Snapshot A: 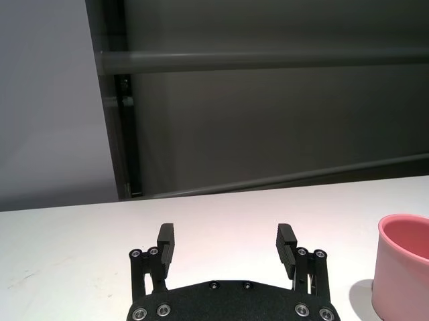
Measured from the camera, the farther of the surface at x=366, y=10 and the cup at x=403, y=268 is the surface at x=366, y=10.
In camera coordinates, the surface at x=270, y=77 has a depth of 87.8 cm.
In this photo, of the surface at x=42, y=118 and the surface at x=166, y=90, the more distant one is the surface at x=166, y=90.
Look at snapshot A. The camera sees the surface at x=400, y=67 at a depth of 100.8 cm.
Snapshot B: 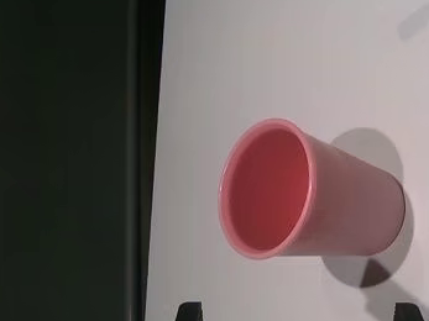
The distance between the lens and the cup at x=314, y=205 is 20.3 cm.
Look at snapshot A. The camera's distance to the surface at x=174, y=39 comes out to 75.7 cm.
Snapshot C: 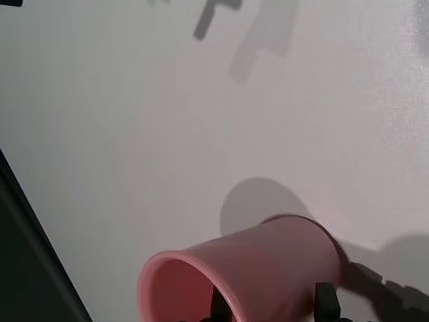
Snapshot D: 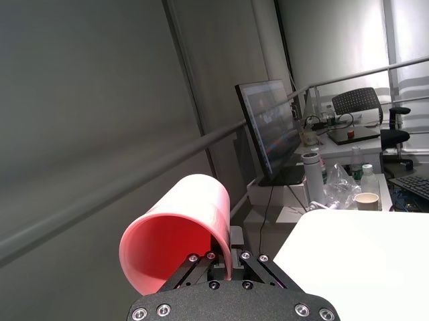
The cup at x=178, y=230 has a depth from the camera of 20.8 cm.
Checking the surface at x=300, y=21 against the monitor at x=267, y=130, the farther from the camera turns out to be the surface at x=300, y=21.
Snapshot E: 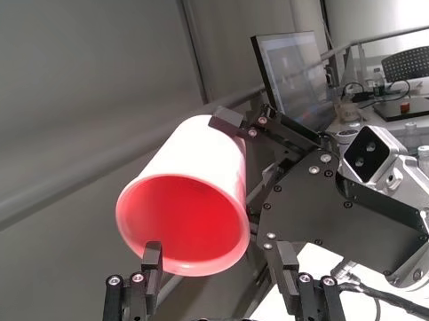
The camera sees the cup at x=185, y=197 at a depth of 23.2 cm.
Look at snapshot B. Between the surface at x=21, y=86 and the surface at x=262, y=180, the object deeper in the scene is the surface at x=21, y=86.
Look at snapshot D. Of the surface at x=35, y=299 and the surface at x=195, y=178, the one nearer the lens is the surface at x=195, y=178.
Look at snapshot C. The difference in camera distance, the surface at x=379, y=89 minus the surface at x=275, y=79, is -3.6 cm.
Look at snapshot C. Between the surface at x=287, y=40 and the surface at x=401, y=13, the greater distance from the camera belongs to the surface at x=287, y=40.
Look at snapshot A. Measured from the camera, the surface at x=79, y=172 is 47.0 cm away.
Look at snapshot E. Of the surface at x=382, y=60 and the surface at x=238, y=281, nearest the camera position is the surface at x=238, y=281.
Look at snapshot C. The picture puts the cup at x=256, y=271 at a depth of 15.4 cm.
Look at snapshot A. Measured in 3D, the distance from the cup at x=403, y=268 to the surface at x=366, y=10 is 99.8 cm.
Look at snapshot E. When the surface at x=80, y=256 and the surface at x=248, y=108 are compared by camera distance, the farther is the surface at x=248, y=108.
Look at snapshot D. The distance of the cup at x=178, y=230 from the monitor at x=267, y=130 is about 90.1 cm.
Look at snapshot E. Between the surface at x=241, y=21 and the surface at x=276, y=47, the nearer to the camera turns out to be the surface at x=276, y=47.
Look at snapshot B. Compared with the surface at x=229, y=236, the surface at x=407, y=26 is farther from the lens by 4.3 cm.
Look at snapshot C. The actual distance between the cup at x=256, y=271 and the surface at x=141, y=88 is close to 17.4 cm.
